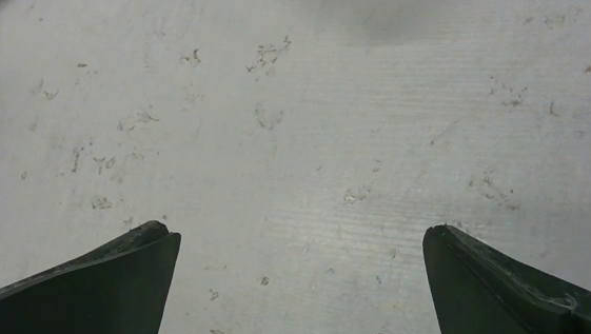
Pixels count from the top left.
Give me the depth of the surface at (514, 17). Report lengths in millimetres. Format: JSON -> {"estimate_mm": 268}
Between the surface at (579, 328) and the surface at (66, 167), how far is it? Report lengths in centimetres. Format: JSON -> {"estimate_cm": 39.7}
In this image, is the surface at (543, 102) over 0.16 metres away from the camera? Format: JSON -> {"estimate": true}
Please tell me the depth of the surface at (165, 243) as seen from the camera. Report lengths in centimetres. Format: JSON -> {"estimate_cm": 14.2}
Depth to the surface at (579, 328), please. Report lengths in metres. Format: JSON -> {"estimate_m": 0.065}
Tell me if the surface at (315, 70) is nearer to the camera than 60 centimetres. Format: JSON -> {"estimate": true}
